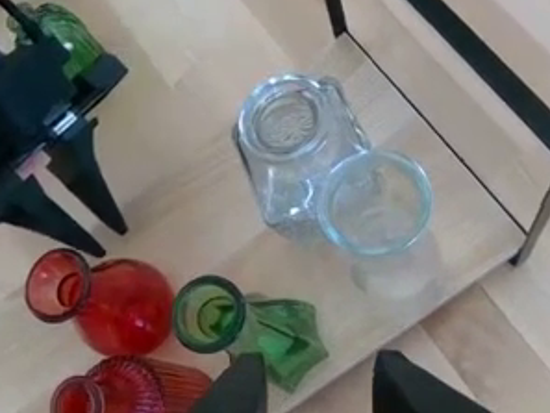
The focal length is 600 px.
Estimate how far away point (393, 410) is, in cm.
8.9
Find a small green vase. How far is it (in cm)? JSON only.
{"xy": [226, 321], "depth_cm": 27.5}
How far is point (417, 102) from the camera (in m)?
0.45
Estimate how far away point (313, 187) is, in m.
0.30
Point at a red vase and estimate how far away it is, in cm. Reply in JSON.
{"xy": [115, 297], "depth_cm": 31.3}
